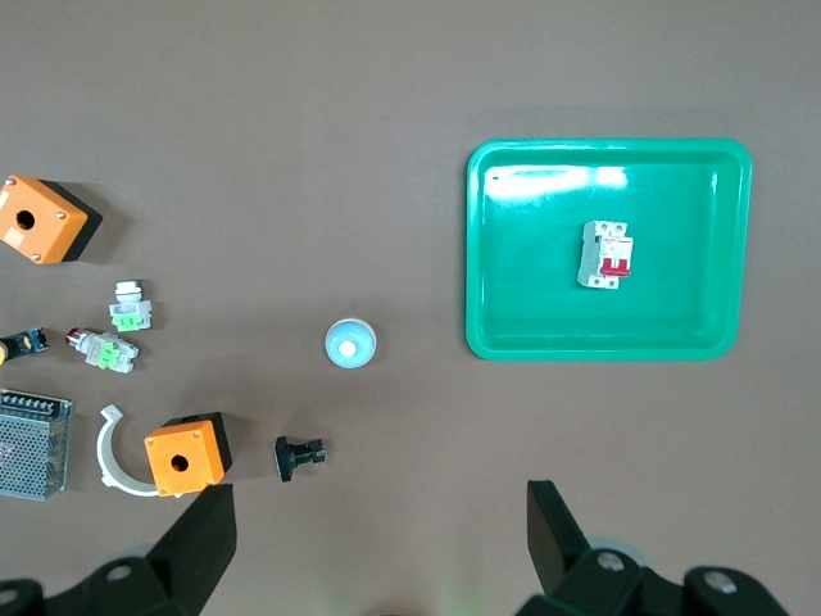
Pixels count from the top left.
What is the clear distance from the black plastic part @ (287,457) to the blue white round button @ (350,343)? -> 4 in
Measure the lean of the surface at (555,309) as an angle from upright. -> 90 degrees
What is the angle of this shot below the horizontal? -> 82 degrees
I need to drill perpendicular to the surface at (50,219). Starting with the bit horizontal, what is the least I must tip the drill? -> 83 degrees
